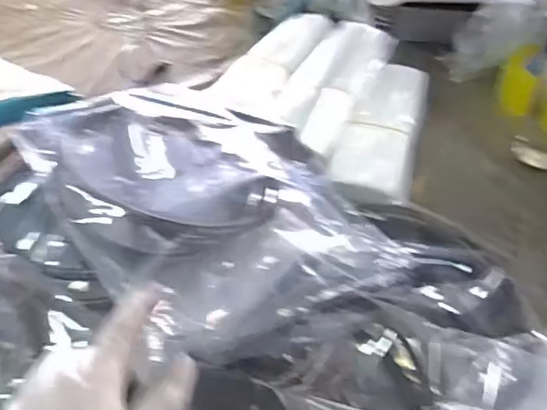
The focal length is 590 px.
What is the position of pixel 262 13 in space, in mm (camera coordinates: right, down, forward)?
(-20, -350, 1059)

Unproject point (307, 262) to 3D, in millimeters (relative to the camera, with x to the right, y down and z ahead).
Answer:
(29, 51, 555)

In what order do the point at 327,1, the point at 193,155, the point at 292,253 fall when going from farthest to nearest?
the point at 327,1, the point at 193,155, the point at 292,253

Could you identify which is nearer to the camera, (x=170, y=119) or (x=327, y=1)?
(x=170, y=119)

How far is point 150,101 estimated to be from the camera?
66.2cm

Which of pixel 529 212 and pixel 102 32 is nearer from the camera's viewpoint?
pixel 529 212

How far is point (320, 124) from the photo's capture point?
775 mm

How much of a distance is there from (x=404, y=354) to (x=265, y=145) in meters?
0.257

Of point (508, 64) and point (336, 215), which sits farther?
point (508, 64)

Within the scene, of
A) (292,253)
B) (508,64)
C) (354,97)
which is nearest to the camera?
(292,253)

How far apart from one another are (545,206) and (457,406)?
16.21 inches

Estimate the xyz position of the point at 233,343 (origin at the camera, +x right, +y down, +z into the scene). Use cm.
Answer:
(-3.7, 12.2, 53.6)

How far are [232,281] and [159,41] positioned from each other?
650 millimetres

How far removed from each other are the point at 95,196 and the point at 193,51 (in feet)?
1.888

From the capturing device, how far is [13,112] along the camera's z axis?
2.035 feet

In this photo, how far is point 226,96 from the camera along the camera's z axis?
0.834 metres

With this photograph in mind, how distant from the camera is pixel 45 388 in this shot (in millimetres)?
357

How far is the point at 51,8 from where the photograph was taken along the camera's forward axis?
1.110 m

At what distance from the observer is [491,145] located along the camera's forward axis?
3.009 ft

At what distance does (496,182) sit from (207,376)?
561 millimetres

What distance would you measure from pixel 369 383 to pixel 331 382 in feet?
0.111

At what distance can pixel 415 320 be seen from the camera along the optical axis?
1.940ft

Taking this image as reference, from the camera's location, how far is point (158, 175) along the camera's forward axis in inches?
22.40
